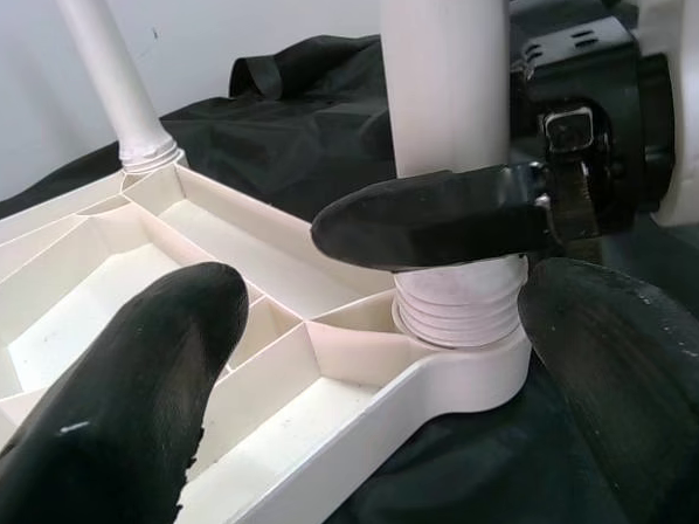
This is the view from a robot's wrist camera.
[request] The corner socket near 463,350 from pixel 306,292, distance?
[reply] Roughly 11.2 centimeters.
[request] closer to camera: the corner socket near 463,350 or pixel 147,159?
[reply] The corner socket near 463,350, it seems.
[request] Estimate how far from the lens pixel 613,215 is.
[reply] Depth: 13.0 centimeters.
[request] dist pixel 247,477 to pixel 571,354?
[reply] It's about 14.4 centimeters.
